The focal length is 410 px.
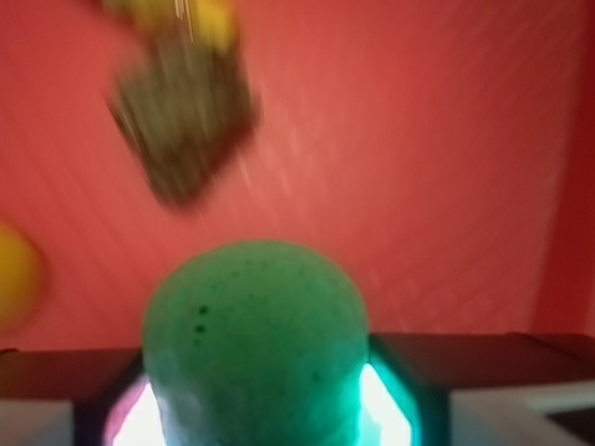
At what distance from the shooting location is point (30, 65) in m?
0.117

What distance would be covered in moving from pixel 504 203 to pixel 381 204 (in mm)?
41

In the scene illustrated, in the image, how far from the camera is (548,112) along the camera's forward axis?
0.140 m

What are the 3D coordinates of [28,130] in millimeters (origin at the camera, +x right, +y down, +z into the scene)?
(-83, -29, 117)

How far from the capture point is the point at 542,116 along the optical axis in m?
0.139

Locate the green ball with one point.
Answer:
[254, 358]

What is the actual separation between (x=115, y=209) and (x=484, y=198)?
0.117 meters

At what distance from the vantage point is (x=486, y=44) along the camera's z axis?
137 millimetres

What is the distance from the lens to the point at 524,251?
138 millimetres

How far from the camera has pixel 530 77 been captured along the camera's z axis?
0.457 feet

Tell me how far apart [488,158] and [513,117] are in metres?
0.016

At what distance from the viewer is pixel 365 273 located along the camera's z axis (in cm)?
13.1

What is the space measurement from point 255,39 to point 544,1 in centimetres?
10.0

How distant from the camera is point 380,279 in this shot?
0.432 feet

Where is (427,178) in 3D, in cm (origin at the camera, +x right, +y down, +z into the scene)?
(4.1, -1.4, 13.4)
